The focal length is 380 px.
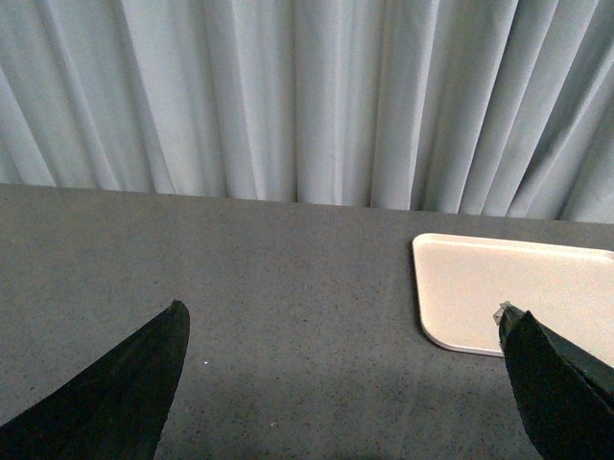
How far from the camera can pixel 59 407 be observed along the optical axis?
64mm

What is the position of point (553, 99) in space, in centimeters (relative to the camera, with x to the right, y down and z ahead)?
(34.4, -19.0, 52.9)

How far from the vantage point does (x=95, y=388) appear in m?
0.068

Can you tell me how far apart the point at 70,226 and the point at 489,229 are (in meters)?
0.690

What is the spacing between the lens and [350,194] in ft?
2.304

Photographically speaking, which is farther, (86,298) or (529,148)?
(529,148)

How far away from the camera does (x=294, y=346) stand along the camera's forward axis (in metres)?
0.403

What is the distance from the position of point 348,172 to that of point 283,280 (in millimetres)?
264

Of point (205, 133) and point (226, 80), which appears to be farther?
point (205, 133)

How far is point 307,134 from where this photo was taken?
623 mm

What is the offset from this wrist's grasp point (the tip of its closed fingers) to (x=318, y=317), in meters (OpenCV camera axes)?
(0.005, 0.073, 0.339)

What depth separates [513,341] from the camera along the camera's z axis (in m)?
0.092

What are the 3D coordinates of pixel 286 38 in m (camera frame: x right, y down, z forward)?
(-0.030, -0.294, 0.567)

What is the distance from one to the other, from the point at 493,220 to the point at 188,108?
0.553m

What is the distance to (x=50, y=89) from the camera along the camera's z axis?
64.3 cm

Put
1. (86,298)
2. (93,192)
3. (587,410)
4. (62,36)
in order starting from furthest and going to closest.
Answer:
(93,192), (62,36), (86,298), (587,410)

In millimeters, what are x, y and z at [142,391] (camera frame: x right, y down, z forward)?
(-33, 32, 77)

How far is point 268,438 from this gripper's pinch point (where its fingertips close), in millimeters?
266

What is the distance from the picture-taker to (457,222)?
64.5cm

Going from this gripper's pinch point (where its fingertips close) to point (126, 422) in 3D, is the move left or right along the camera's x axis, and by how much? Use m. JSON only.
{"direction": "left", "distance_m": 0.044}

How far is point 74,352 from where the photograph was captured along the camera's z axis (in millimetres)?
395

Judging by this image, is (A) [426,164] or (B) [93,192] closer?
(A) [426,164]

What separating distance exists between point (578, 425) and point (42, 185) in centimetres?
91.6

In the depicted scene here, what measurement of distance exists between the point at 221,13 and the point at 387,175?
34.9 centimetres

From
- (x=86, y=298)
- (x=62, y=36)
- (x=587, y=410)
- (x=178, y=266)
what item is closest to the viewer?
(x=587, y=410)

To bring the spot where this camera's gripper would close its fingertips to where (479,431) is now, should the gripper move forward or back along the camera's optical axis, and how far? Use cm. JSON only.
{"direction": "forward", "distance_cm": 22.2}

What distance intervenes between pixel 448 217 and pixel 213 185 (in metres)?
0.434
